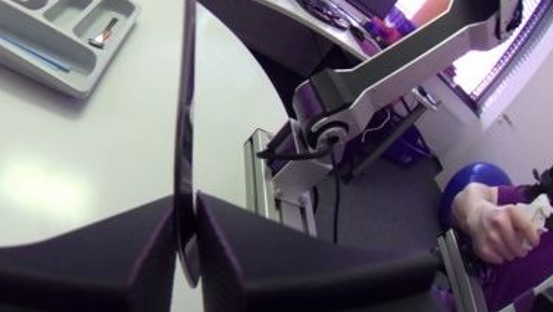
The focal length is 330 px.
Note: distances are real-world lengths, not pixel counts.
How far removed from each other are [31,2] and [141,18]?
22.8 centimetres

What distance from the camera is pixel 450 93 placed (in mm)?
2964

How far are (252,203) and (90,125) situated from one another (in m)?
0.220

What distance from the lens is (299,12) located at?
1.283m

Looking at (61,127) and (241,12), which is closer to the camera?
(61,127)

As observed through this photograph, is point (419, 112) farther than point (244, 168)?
Yes

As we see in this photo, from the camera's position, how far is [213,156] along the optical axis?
44.5cm

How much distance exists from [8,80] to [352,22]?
5.805 ft

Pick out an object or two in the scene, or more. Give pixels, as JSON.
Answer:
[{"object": "fork", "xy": [188, 53]}]

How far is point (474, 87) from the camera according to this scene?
321.7 cm

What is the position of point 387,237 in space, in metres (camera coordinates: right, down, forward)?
(0.727, 0.521, 2.016)

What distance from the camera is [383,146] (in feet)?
6.521

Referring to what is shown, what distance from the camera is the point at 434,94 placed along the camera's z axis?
294.7cm

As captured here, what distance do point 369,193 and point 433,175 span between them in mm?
1547

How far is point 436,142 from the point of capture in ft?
11.031

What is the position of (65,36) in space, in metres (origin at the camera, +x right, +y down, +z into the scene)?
(-0.270, -0.155, 0.350)

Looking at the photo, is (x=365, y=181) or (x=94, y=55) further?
(x=365, y=181)

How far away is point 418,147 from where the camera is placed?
2812mm
